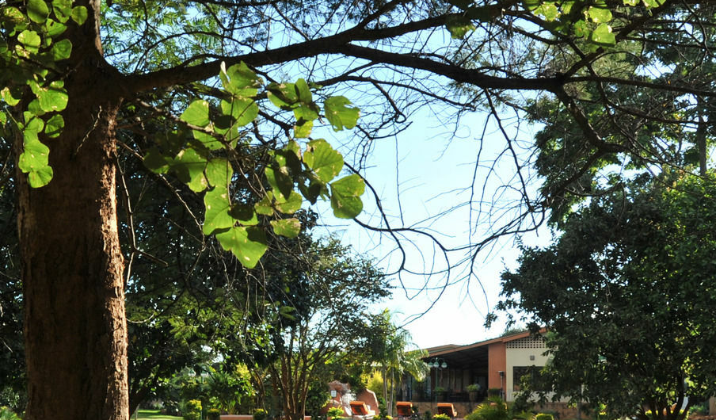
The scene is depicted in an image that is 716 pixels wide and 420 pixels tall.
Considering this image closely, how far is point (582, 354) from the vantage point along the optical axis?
64.7 ft

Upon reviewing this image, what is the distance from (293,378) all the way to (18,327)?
44.0 ft

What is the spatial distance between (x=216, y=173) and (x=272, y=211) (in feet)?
0.68

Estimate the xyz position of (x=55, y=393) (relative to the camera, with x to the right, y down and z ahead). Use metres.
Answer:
(-1.14, 0.70, 3.36)

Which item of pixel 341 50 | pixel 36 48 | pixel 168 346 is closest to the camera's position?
pixel 36 48

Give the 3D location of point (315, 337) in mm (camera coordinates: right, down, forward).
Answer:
(-1086, 3184, 23213)

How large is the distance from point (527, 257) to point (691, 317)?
13.8 feet

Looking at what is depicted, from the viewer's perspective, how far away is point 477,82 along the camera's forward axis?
3.33 metres

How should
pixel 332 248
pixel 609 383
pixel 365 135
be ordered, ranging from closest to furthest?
pixel 365 135, pixel 332 248, pixel 609 383

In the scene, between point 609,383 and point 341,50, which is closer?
point 341,50

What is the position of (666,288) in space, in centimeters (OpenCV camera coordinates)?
(588, 156, 1937)

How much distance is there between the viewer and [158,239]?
8.82 metres

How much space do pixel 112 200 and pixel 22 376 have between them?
45.7ft

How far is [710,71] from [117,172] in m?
2.99

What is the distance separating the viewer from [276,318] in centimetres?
810

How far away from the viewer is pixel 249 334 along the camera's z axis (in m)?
11.9

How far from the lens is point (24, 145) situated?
2714 mm

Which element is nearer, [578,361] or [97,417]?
[97,417]

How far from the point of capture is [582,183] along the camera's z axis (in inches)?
176

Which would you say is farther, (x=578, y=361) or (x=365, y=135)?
(x=578, y=361)

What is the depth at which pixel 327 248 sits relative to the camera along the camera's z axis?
9663 millimetres

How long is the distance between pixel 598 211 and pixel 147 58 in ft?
8.60

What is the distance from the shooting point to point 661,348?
1905cm
